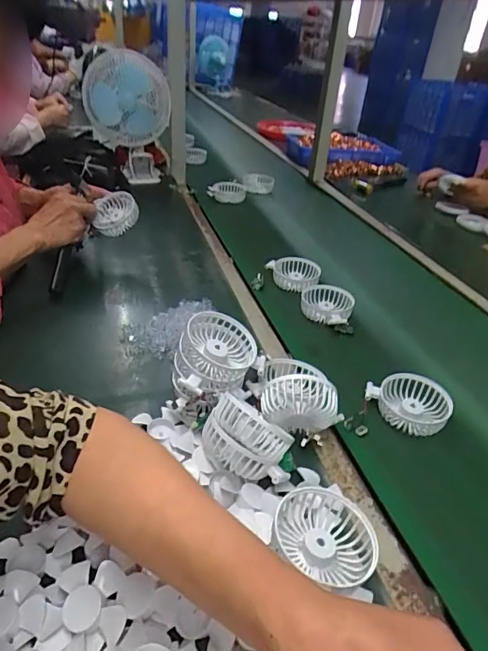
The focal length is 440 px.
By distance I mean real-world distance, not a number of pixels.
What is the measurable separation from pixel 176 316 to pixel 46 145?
2.789 feet

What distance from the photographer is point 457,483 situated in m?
0.51

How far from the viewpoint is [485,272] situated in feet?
3.69

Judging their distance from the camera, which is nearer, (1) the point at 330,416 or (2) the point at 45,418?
(2) the point at 45,418

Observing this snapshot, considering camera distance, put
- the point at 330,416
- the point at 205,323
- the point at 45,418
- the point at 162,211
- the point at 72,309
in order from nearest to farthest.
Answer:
the point at 45,418
the point at 330,416
the point at 205,323
the point at 72,309
the point at 162,211

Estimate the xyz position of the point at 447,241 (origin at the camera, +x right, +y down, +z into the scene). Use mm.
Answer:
(562, -232, 1219)

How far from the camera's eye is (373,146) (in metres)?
1.54

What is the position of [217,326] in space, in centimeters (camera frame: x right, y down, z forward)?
(-3.3, 0.1, 56.2)

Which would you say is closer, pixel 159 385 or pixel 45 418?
pixel 45 418

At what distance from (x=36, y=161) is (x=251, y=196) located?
62.5cm

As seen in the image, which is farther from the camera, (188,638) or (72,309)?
(72,309)

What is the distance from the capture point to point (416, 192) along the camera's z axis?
129.3 cm

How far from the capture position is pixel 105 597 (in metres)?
0.36

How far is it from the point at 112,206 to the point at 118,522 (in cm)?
63.8

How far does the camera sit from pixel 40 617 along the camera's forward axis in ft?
1.17

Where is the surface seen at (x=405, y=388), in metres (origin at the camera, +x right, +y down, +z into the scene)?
(0.218, 0.086, 0.598)

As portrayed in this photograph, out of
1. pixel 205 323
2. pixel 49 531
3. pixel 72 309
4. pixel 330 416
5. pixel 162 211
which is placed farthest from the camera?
pixel 162 211

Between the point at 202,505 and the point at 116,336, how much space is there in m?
0.42

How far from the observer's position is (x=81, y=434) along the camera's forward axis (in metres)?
0.33

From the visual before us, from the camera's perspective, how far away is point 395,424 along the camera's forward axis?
0.57 metres

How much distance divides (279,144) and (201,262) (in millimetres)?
952

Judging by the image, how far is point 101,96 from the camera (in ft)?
3.63

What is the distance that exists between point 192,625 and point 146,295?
52.9 centimetres
